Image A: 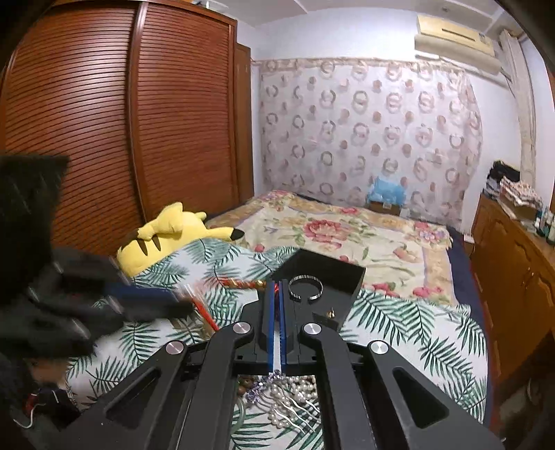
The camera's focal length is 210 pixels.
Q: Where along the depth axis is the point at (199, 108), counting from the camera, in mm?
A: 1015
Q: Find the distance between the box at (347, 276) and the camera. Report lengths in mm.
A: 346
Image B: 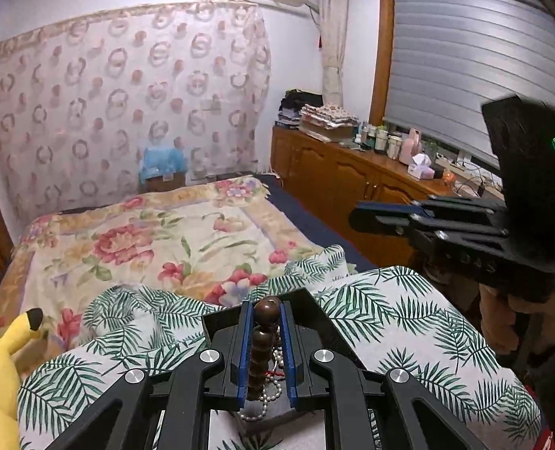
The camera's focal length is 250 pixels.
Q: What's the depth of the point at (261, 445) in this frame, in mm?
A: 163
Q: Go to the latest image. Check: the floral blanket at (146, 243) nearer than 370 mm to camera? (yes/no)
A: No
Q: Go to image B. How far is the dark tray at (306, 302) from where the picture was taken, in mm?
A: 279
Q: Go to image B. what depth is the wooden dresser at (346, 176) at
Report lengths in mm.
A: 1521
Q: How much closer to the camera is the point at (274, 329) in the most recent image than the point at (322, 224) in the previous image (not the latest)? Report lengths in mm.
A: 1119
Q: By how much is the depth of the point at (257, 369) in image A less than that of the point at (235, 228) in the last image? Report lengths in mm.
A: 944
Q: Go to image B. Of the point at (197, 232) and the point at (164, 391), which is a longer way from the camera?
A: point at (197, 232)
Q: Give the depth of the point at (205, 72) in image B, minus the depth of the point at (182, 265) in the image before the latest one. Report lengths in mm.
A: 1123
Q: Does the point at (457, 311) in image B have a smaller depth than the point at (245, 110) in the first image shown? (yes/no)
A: Yes
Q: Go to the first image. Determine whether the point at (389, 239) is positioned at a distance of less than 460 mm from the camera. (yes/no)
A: No
